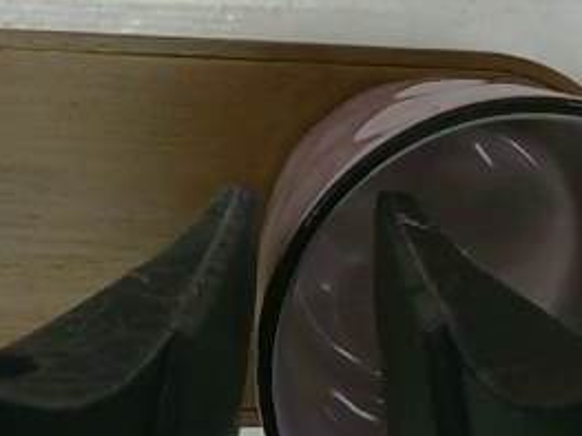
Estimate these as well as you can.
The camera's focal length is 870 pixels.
Of the two, the surface at (x=193, y=304) and the surface at (x=512, y=5), which one is farther back? -> The surface at (x=512, y=5).
Tell me how far into the scene the surface at (x=63, y=251) sits, measured from the camera. -> 22.3 cm.
How far away does the surface at (x=36, y=80) sit from the point where this was shot? -> 21.3 cm.
Can you tell how far the surface at (x=563, y=36) is from the camera? -> 24.5 cm.
